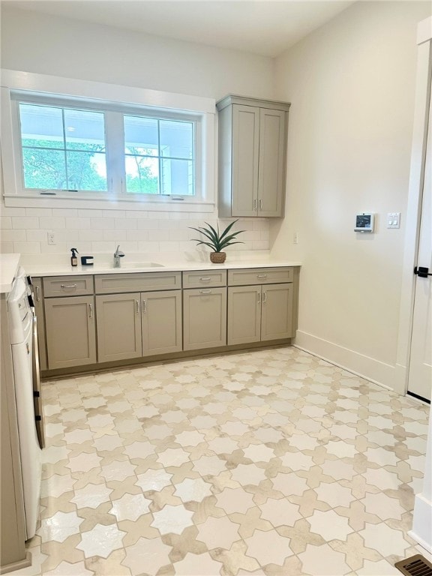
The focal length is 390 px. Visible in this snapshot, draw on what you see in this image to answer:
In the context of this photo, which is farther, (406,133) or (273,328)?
(273,328)

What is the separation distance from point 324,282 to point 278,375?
1.02 metres

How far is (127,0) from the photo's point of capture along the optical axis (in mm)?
3115

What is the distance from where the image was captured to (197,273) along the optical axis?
356cm

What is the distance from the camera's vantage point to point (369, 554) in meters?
1.48

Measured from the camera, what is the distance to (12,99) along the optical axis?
331 centimetres

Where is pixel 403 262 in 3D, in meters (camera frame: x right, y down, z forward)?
(1.38, -0.19, 2.85)

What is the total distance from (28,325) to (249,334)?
2.54 metres

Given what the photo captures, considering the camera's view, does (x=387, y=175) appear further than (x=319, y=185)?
No

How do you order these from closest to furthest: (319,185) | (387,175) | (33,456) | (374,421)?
1. (33,456)
2. (374,421)
3. (387,175)
4. (319,185)

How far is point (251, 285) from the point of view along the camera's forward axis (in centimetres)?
382

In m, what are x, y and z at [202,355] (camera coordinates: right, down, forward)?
(-0.13, 0.65, 3.77)

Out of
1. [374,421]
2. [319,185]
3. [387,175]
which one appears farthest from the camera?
[319,185]

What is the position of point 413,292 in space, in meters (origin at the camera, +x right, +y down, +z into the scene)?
(1.42, 0.03, 2.79)

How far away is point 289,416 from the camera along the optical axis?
2.54 meters

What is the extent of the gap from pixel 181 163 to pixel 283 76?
1.43 meters

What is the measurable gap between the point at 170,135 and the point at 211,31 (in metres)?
1.00

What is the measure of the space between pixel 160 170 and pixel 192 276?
3.99ft

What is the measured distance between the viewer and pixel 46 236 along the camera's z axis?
3463mm

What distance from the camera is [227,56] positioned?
402 cm

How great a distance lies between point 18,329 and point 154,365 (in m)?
2.19

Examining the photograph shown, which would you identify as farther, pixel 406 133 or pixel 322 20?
pixel 322 20

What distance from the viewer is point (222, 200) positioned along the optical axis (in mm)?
4074
